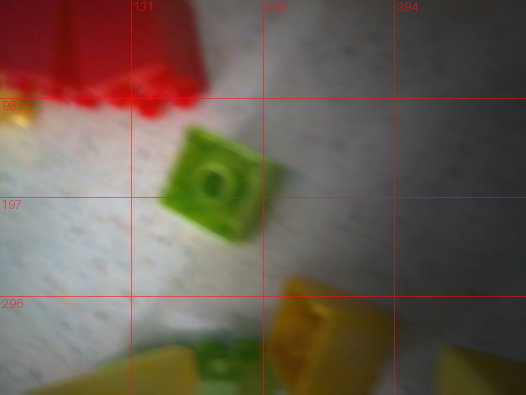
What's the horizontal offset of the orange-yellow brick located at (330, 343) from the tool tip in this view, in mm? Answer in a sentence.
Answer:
For the fingers to line up with the orange-yellow brick located at (330, 343), the hand should shift 5 mm right.
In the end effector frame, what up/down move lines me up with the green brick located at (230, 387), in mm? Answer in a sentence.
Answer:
In the gripper frame, the green brick located at (230, 387)'s up/down displacement from the approach line is 29 mm down.
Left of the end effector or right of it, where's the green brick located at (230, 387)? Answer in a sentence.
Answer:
Relative to the end effector, the green brick located at (230, 387) falls on the left.
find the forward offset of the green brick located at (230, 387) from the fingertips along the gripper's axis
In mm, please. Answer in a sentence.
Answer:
The green brick located at (230, 387) lies ahead of the gripper tips, along the gripper axis, by 18 mm.
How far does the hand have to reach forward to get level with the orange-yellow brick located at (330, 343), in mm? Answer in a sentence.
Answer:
To be level with the orange-yellow brick located at (330, 343), the gripper must still advance 20 mm.
